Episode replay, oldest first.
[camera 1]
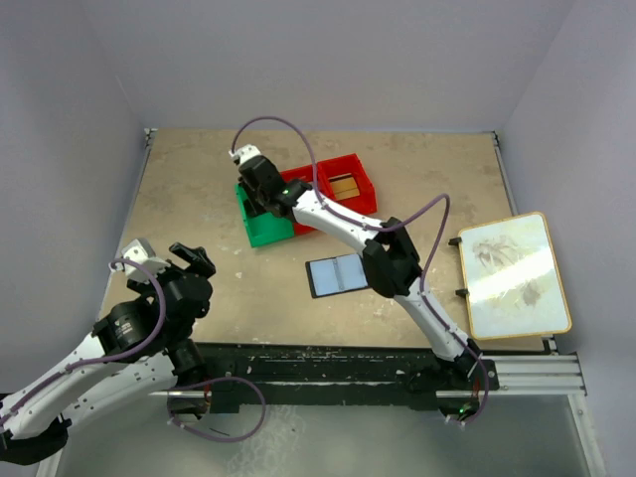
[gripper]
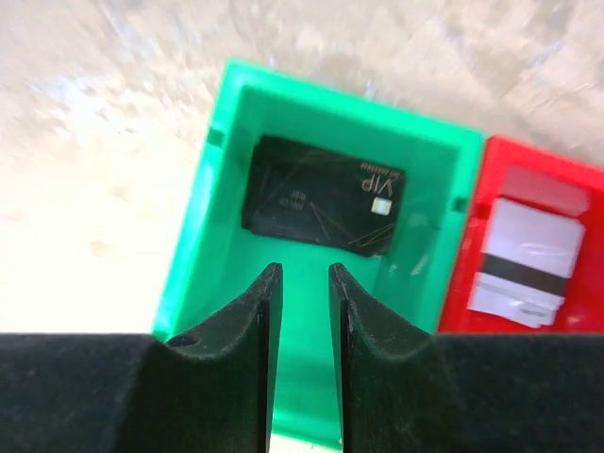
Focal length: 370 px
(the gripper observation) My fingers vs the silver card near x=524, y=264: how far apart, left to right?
13.7 cm right
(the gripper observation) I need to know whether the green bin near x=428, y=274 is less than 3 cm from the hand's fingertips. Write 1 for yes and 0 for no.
0
